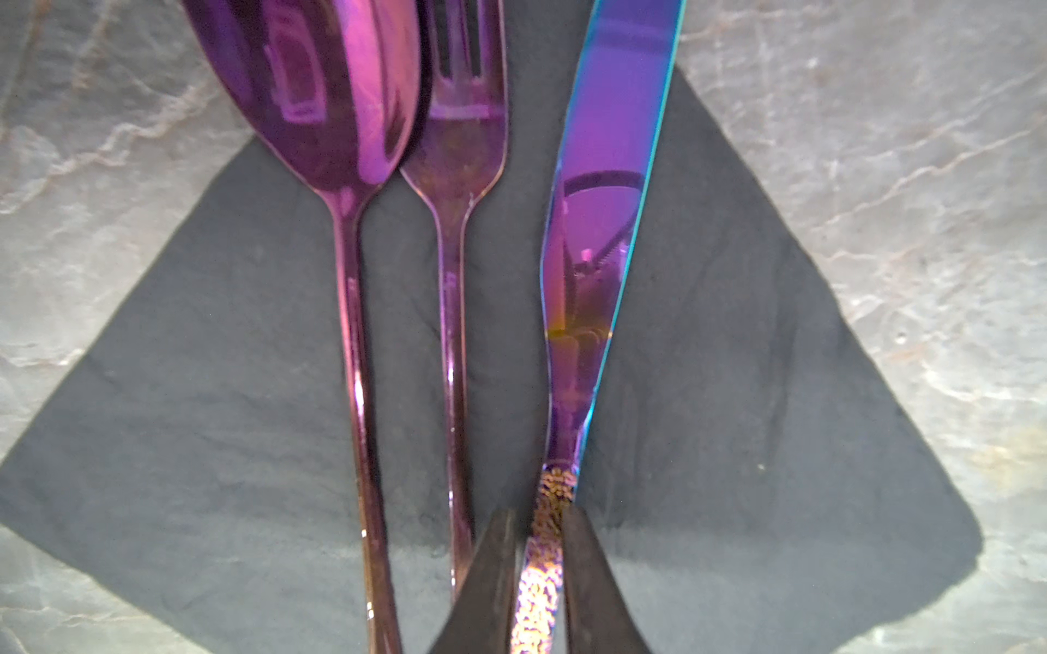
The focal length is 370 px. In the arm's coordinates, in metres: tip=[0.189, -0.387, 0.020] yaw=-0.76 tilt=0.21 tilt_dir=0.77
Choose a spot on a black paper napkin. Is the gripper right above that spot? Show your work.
Black paper napkin: at (783, 519)
Spot straight below the gripper: (526, 525)
Offset right in the image ≈ 0.069 m
Offset up in the image ≈ -0.002 m
Image right, in the arm's axes = (cos(yaw), sin(yaw)) = (cos(-0.76), sin(-0.76)) = (0.725, -0.689)
Image up, in the arm's axes = (-sin(yaw), cos(yaw)) = (0.689, 0.725)
Move = offset right · image right + offset up · image up = 0.069 · (0.725, -0.689) + (-0.002) · (0.689, 0.725) = (0.049, -0.049) m
New position = tip + move = (0.189, -0.387) + (0.049, -0.049) = (0.238, -0.436) m
Length of the move = √(0.049² + (-0.049)²) = 0.069 m
Lined up (within 0.02 m)? 0.069 ≥ 0.02, so no
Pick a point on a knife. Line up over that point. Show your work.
Knife: at (616, 107)
Spot straight below the gripper: (526, 525)
Offset right in the image ≈ 0.019 m
Offset up in the image ≈ 0.092 m
Image right, in the arm's axes = (cos(yaw), sin(yaw)) = (cos(-0.76), sin(-0.76)) = (0.725, -0.689)
Image up, in the arm's axes = (-sin(yaw), cos(yaw)) = (0.689, 0.725)
Move = offset right · image right + offset up · image up = 0.019 · (0.725, -0.689) + 0.092 · (0.689, 0.725) = (0.077, 0.054) m
New position = tip + move = (0.189, -0.387) + (0.077, 0.054) = (0.266, -0.333) m
Length of the move = √(0.077² + 0.054²) = 0.094 m
Lined up before moving (within 0.02 m)? 0.094 ≥ 0.02, so no
